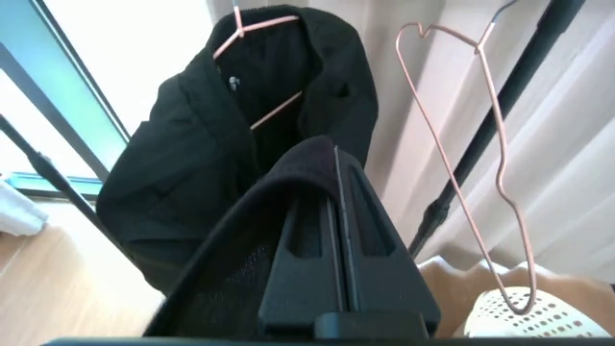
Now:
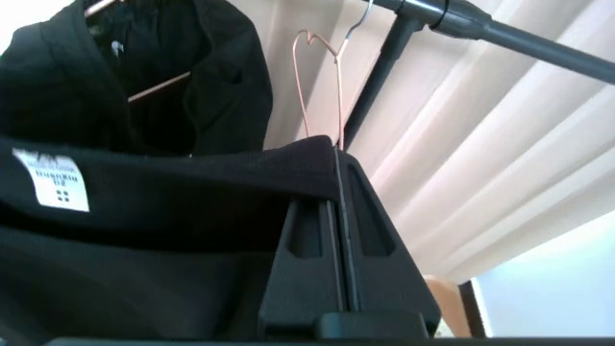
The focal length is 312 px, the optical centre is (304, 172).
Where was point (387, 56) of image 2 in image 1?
[549, 29]
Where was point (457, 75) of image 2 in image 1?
[609, 32]
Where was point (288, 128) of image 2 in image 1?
[392, 130]
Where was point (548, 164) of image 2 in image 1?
out of view
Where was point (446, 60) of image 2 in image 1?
[594, 17]
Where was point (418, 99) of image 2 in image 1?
[550, 73]
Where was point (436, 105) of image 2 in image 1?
[576, 75]
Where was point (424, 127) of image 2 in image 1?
[558, 104]
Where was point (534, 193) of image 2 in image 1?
out of view
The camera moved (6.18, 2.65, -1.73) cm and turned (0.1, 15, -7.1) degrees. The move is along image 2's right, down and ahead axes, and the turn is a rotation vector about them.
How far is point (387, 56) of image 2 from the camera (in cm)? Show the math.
Same point in image 1: (549, 29)
Lens distortion: small
Corrected for the turn = (549, 29) rotated by (-0.1, -15, 7.1) degrees = (450, 73)
Disparity in x = 450 - 387 = 63 px
Pixels from centre = 450 - 304 = 146 px
Depth = (focal length * move right - pixels from centre * move ahead) / disparity = (312 * 6.18 - 146 * (-1.73)) / 63 = (1928.16 - (-252.58)) / 63 = 2180.74 / 63 = 34.6 cm
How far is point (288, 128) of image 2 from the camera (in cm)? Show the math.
Same point in image 1: (392, 130)
Lens distortion: small
Corrected for the turn = (392, 130) rotated by (-0.1, -15, 7.1) degrees = (313, 138)
Disparity in x = 313 - 288 = 25 px
Pixels from centre = 313 - 304 = 9 px
Depth = (focal length * move right - pixels from centre * move ahead) / disparity = (312 * 6.18 - 9 * (-1.73)) / 25 = (1928.16 - (-15.57)) / 25 = 1943.73 / 25 = 77.7 cm
